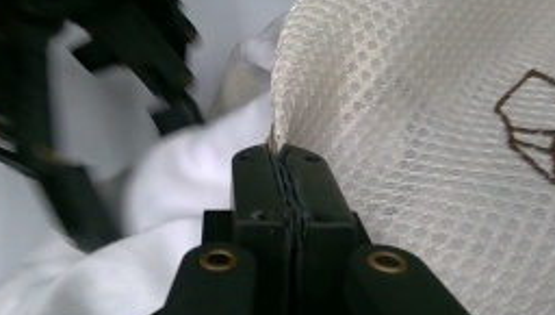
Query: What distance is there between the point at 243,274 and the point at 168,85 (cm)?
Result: 15.4 cm
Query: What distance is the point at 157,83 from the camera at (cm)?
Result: 20.6 cm
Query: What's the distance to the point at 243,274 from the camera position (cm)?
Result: 6.7 cm
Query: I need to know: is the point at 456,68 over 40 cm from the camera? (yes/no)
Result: No
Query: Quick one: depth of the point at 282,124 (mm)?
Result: 131 mm
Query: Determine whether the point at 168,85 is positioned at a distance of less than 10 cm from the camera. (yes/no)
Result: No
